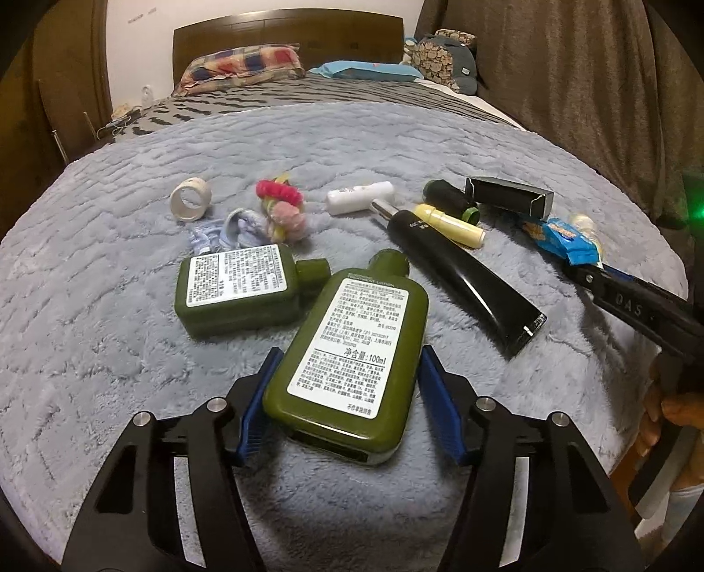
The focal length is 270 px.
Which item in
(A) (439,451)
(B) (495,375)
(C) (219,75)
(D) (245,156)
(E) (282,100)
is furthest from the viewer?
(C) (219,75)

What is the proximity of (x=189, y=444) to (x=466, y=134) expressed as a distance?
0.550 m

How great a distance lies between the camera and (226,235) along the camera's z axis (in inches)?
5.80

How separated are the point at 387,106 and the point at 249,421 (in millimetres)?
626

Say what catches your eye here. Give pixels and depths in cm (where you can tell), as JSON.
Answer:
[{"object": "white tube", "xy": [359, 198], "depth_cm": 20.0}, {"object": "grey fleece blanket", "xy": [132, 352], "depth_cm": 10.9}, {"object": "flat olive-green lotion bottle", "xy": [352, 348], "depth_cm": 9.5}, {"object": "tape roll", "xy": [192, 198]}, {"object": "yellow stick", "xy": [449, 225], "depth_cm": 18.7}, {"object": "black tube", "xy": [462, 282], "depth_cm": 14.5}]

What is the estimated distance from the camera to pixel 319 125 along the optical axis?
0.376 metres

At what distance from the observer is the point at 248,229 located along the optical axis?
145 mm

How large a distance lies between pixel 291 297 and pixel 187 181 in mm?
150

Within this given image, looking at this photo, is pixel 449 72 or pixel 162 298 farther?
pixel 449 72

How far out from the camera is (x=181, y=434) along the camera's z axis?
0.062m

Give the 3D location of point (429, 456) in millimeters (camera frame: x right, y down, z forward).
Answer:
(32, 73, 94)

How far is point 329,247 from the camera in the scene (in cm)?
17.9

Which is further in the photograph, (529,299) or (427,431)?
(529,299)

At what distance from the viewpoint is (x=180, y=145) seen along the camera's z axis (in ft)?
1.058

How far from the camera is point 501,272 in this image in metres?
0.168

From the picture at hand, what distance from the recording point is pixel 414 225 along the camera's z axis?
0.174 m

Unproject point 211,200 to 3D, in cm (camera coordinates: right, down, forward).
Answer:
(-12.8, -7.5, 21.5)

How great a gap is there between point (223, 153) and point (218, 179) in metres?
0.084
